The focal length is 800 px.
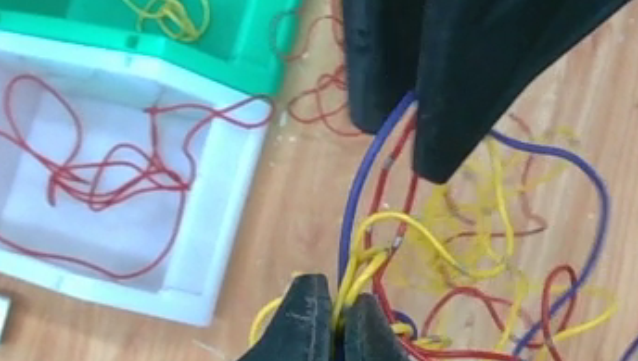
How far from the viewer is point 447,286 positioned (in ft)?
1.304

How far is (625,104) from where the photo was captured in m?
0.390

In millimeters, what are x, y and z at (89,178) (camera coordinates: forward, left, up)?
(481, 136, 1)

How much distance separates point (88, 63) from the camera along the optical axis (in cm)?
40.4

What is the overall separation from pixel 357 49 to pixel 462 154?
3.0 centimetres

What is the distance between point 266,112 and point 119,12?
0.142 m

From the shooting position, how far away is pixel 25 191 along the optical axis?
49.1 cm

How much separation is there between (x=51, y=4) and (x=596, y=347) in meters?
0.370

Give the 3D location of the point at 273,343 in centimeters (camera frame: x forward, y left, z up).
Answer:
(11.0, 0.6, -2.2)

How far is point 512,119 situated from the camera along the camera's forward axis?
0.407 meters

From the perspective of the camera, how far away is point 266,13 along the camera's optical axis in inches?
16.55

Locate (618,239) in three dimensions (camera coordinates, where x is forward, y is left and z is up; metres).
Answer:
(0.377, -0.143, -0.028)

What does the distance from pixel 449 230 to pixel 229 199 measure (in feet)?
0.371

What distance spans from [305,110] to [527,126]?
121 mm

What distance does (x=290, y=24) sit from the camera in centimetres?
42.8

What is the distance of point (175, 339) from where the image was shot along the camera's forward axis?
1.444ft

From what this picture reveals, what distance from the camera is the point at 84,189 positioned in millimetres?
480

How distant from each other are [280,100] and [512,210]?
143 millimetres
